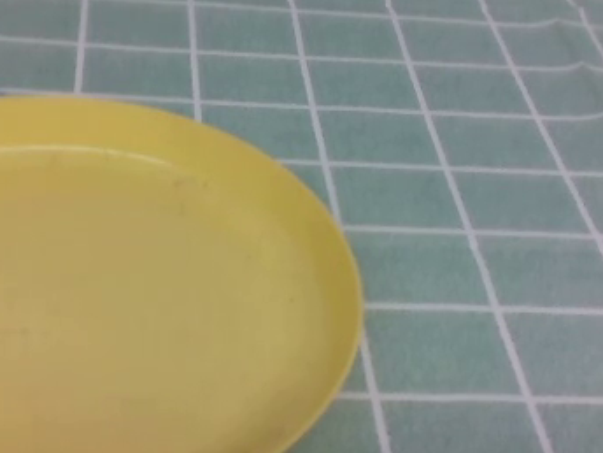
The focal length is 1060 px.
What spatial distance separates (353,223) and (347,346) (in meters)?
0.077

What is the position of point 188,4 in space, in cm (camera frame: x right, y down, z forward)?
(-5.2, -10.2, 48.9)

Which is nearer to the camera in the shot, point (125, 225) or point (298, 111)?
point (125, 225)

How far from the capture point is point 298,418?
295mm

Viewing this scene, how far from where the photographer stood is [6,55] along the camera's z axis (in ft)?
1.423

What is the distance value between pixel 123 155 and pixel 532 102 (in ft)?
0.609

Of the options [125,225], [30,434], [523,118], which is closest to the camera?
[30,434]

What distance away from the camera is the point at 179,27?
1.550 ft

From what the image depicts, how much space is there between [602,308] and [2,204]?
20.8cm

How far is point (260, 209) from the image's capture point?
37.1cm

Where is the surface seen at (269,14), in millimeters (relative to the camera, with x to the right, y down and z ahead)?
(-15, -98, 493)

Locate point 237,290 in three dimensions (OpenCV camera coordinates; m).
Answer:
(-0.021, 0.021, 0.343)

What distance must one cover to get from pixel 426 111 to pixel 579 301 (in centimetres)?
11.8

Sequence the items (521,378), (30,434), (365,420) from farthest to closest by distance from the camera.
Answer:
(521,378) → (365,420) → (30,434)

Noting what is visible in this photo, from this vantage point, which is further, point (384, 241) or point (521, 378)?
point (384, 241)

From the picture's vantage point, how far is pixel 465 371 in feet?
1.092

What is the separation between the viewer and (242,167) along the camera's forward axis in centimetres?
37.7

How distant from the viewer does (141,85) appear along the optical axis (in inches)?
17.04

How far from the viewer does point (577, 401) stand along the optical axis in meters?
0.330

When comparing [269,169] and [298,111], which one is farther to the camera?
[298,111]

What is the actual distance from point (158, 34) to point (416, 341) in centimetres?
20.1

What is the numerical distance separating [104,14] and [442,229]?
0.187 metres

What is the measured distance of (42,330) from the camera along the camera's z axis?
31.7cm
